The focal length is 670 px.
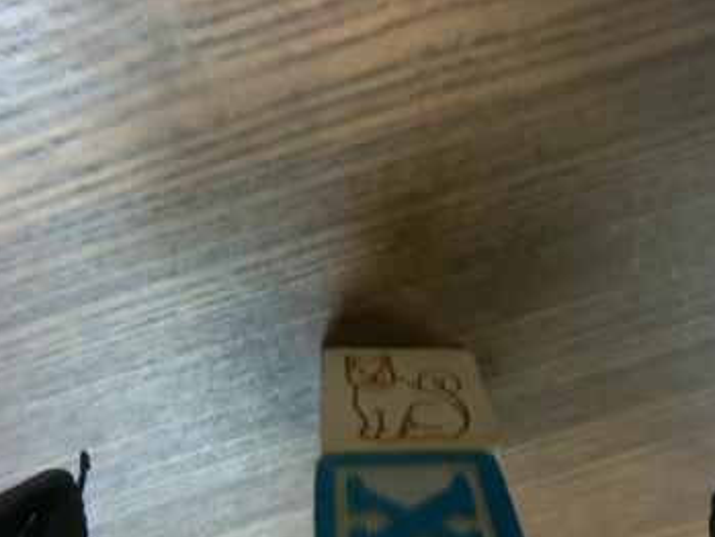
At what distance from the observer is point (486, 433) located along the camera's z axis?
0.365ft

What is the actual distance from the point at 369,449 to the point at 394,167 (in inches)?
1.91

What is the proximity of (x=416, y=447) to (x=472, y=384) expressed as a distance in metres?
0.022

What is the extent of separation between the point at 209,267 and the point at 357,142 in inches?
1.42

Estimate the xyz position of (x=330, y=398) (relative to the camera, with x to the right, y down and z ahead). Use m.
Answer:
(-0.004, 0.023, 0.118)

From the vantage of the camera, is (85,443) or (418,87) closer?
(418,87)

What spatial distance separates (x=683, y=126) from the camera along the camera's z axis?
117 millimetres

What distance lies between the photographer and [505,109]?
11.4 cm

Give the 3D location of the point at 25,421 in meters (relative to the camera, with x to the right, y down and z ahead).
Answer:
(-0.067, 0.031, 0.140)

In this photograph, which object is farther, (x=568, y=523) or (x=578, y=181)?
(x=568, y=523)

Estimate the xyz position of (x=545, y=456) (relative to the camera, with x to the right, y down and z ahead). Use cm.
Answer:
(4.4, 4.4, 15.2)

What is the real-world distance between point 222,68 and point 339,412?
60 mm

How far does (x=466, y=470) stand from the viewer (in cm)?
10.3

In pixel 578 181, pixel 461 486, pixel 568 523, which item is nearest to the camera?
pixel 461 486

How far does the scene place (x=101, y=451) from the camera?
0.473ft

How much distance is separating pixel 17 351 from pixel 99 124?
0.162ft

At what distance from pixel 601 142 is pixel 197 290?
7.9 cm

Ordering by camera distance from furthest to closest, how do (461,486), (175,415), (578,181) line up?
(175,415)
(578,181)
(461,486)

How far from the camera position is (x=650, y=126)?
0.116 m

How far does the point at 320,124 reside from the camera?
114mm

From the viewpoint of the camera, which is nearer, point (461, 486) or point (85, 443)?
point (461, 486)

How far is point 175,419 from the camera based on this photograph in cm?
14.1

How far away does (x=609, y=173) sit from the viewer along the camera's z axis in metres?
0.120
